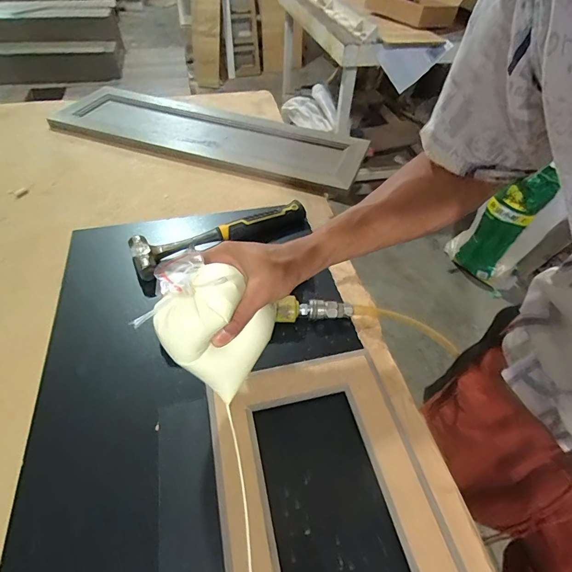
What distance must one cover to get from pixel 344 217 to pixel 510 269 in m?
1.51

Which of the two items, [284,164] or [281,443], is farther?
[284,164]

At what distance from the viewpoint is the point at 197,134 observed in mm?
801

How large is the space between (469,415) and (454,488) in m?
0.16

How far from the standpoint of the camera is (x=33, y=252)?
1.833 feet

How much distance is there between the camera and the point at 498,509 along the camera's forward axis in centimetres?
48.4

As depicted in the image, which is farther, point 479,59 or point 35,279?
point 35,279

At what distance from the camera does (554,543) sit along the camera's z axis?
1.373 ft

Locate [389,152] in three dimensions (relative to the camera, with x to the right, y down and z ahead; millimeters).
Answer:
(673, -865, 2366)

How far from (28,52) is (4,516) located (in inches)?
103.15

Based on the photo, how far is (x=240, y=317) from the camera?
0.33 metres

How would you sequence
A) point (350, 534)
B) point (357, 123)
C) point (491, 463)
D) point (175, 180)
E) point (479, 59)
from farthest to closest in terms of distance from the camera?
point (357, 123), point (175, 180), point (491, 463), point (350, 534), point (479, 59)

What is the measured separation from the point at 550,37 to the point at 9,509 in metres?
0.55

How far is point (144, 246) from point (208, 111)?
0.49 meters

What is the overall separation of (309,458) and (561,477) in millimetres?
286

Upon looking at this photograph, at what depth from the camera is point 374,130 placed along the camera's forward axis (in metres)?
2.41

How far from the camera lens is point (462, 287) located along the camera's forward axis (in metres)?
1.68

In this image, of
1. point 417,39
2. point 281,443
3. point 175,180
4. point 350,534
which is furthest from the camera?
point 417,39

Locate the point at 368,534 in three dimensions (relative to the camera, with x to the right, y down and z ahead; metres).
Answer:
(0.073, 0.221, 0.324)

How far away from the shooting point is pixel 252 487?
1.133 ft

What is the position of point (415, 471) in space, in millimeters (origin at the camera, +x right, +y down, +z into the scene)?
(124, 179, 350)

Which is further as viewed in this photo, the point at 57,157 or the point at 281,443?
the point at 57,157

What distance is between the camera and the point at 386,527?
0.33 m
